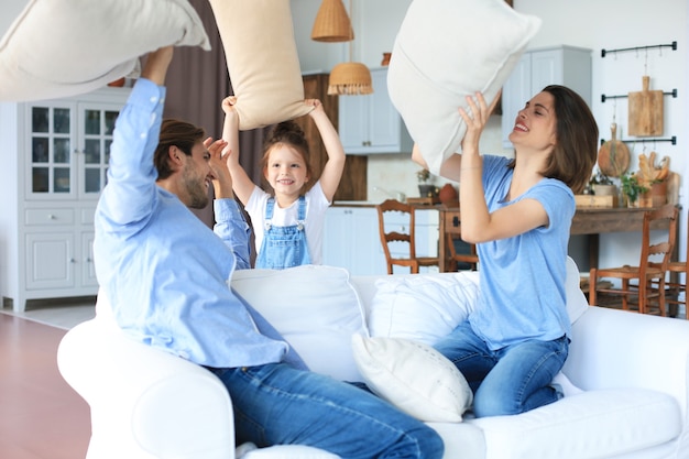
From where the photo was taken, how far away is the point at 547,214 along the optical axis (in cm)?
247

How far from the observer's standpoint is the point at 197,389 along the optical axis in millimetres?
1975

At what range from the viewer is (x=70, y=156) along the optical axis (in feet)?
25.8

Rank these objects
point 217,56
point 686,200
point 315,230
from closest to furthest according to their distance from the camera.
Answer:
point 315,230, point 686,200, point 217,56

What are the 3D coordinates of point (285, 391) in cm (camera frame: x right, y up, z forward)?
(-13, -37, 208)

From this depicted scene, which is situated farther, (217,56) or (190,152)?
(217,56)

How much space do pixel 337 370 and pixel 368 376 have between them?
0.36 metres

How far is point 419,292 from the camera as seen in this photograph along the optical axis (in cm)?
289

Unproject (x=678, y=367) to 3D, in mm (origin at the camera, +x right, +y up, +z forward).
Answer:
(955, -393, 2613)

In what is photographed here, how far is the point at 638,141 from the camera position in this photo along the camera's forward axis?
705 centimetres

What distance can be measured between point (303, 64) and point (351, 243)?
2199 millimetres

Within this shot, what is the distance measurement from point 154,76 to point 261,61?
790 mm

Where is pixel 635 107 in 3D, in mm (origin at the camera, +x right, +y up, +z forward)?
(2224, 933, 6980)

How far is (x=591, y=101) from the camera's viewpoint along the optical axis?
7.35 meters

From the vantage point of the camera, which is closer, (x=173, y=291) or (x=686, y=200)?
(x=173, y=291)

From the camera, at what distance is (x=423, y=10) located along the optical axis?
7.34 ft

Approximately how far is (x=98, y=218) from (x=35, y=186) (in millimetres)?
5946

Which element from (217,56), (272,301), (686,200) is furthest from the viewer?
(217,56)

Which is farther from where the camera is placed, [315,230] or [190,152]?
[315,230]

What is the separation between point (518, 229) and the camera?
2430mm

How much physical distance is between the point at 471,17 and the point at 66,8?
3.05 ft

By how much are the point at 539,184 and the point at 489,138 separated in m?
5.51

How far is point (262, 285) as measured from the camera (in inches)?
104
